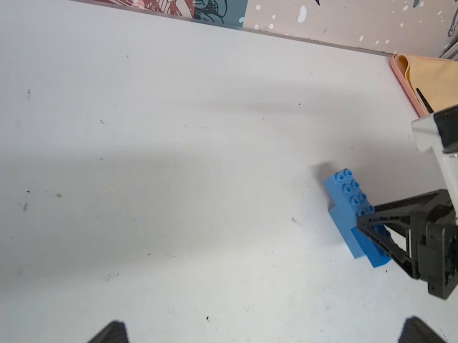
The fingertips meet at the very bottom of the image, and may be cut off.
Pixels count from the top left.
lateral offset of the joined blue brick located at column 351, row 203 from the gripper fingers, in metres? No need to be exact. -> Roughly 0.10 metres right for the joined blue brick located at column 351, row 203.
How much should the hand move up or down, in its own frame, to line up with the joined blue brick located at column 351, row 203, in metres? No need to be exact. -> The up/down offset of the joined blue brick located at column 351, row 203 from the tool axis, in the gripper's frame, is 0.09 metres down.
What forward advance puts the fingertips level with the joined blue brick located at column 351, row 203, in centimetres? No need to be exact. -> The joined blue brick located at column 351, row 203 is 21 centimetres ahead.
